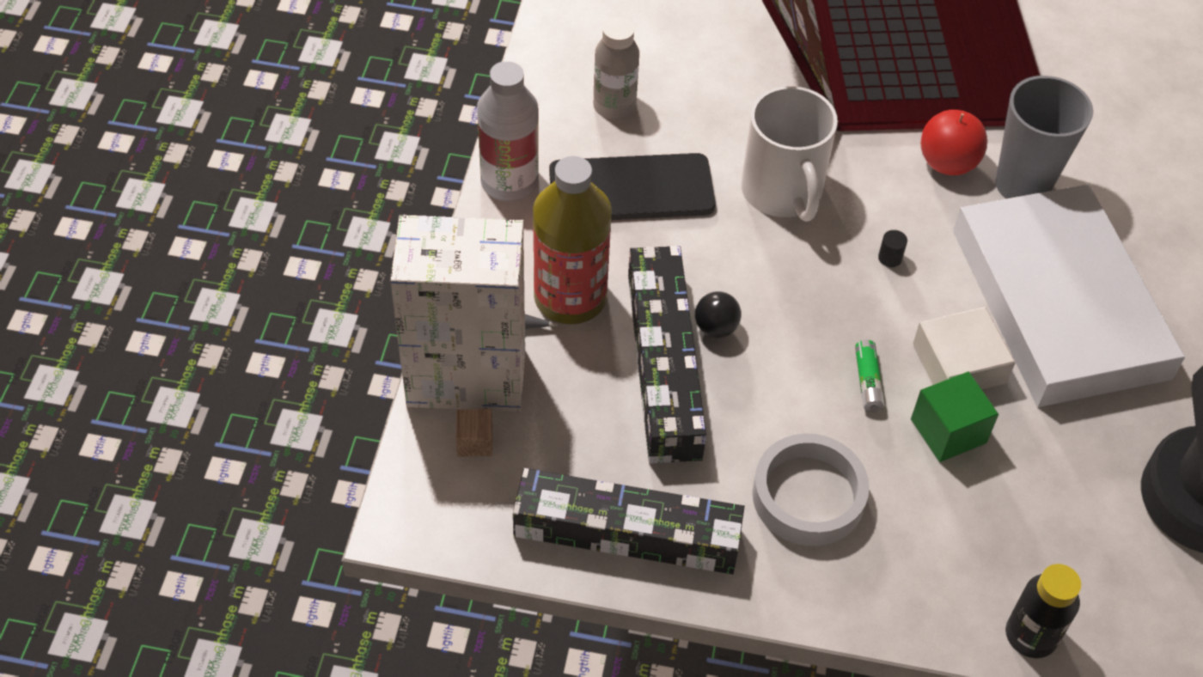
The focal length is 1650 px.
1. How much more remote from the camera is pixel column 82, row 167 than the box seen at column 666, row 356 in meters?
1.30m.
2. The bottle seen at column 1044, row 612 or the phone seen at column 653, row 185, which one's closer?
The bottle.
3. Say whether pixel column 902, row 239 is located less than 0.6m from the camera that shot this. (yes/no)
No.
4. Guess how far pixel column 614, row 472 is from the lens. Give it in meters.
1.39m.
